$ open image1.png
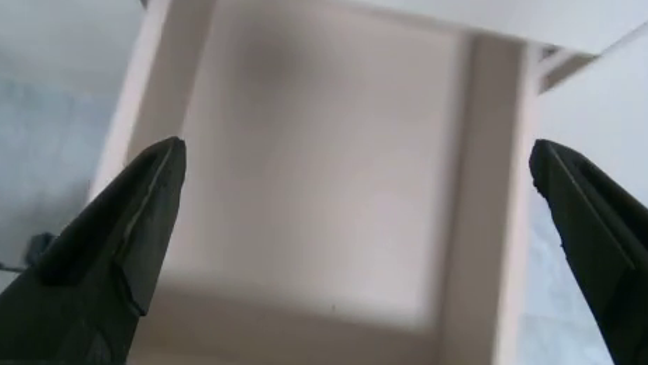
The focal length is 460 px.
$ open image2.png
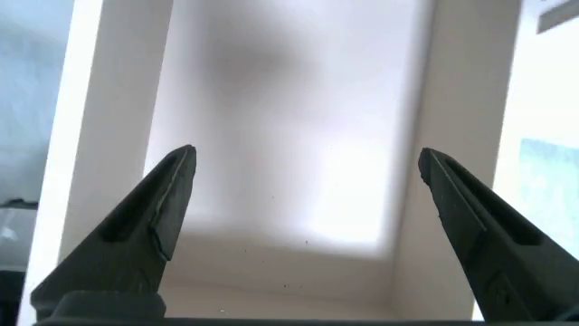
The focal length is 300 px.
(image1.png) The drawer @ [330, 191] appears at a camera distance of 551 mm.
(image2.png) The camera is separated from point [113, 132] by 252 mm.
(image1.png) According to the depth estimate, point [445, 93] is 584 mm from the camera.
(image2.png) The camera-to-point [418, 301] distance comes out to 314 mm.
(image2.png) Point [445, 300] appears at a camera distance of 276 mm.
